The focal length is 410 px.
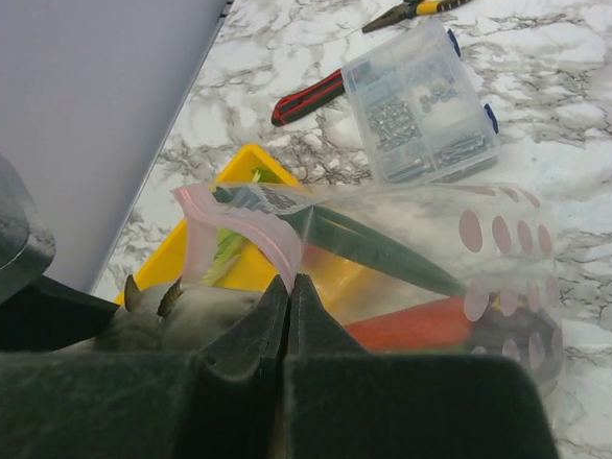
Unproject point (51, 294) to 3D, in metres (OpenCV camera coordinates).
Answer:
(-0.116, 0.030, 0.186)

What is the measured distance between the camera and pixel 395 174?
476 mm

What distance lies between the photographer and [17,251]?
92mm

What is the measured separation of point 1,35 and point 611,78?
74.8 centimetres

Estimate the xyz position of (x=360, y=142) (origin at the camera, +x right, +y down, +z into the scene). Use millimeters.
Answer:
(72, -115, 541)

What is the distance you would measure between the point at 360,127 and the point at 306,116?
10.4 cm

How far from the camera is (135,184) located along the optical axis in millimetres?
767

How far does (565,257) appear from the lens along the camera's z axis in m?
0.392

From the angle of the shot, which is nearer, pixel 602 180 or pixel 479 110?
pixel 602 180

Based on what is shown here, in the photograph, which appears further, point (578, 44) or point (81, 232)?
point (81, 232)

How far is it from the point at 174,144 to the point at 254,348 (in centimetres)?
69.2

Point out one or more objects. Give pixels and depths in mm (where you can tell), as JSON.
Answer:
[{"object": "red-handled pliers", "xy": [308, 98], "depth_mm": 585}, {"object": "clear box", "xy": [418, 103]}]

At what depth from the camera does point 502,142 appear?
45.8 cm

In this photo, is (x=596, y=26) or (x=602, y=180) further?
(x=596, y=26)

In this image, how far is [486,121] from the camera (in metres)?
0.430

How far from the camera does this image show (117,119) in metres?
0.708

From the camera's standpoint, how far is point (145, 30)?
2.327 ft

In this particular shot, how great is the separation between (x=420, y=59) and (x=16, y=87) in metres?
0.557
